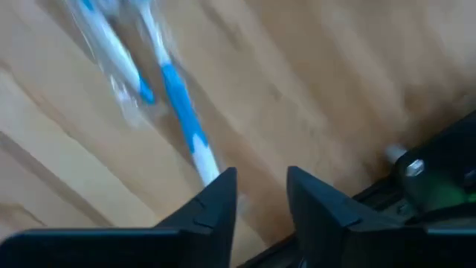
Need to align with the blue-handled toothbrush at (178, 112): what's my horizontal and vertical correction? Roughly is fine. Answer in a sentence. -> Shift it 2 inches to the left and 0 inches up.
